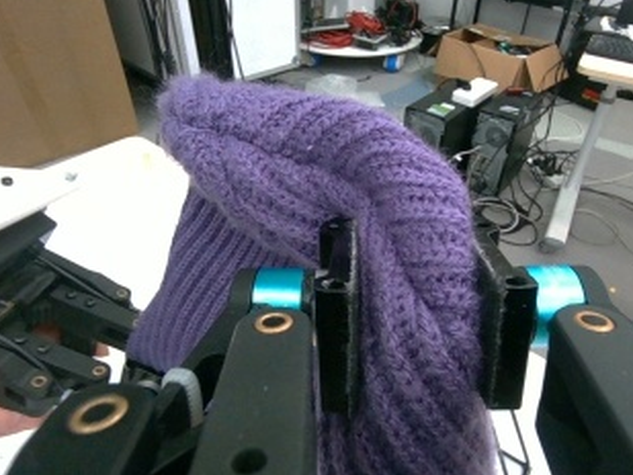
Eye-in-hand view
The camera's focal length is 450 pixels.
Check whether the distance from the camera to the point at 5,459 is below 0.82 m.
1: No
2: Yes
2
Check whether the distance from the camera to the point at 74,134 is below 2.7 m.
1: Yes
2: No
1
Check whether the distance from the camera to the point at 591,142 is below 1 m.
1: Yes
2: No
2
